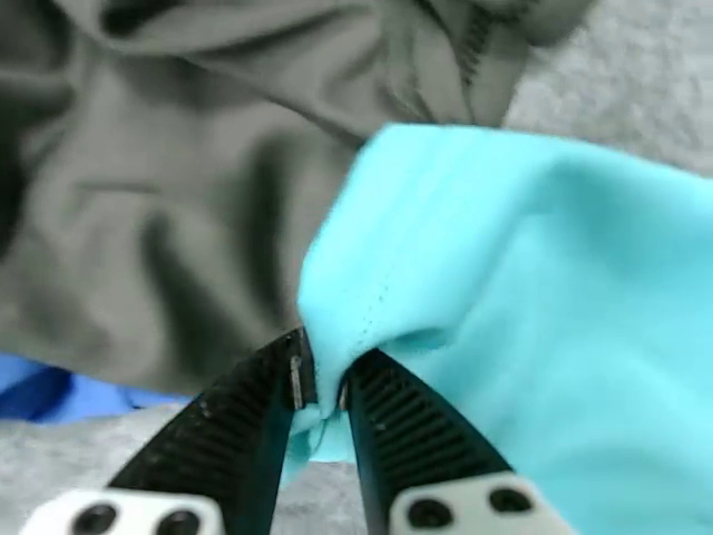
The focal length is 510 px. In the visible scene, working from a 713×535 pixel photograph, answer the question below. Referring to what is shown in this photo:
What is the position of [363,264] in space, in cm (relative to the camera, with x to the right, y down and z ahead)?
(0.4, 0.1, 11.0)

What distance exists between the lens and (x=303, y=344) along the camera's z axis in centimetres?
11.9

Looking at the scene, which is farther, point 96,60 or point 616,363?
point 616,363

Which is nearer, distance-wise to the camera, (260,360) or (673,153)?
(260,360)

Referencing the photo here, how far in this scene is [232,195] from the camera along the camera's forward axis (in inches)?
4.52

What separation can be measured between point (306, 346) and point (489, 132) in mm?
63

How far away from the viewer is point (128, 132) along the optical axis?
0.11m

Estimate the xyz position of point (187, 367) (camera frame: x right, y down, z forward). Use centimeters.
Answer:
(-3.5, 2.4, 11.3)

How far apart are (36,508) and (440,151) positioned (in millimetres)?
142

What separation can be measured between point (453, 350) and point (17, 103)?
109mm

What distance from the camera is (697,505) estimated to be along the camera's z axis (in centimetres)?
12.9

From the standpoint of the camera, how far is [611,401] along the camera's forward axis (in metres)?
0.13

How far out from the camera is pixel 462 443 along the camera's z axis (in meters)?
0.09

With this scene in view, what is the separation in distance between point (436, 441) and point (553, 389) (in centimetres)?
5.3

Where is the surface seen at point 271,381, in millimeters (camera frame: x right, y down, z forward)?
(-15, 25, 106)

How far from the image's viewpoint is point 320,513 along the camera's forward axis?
0.476 feet

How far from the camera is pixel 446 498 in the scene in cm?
7.6

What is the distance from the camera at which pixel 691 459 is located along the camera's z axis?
12.9 cm

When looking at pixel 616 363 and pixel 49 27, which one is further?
pixel 616 363

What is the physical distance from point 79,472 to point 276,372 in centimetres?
7.2
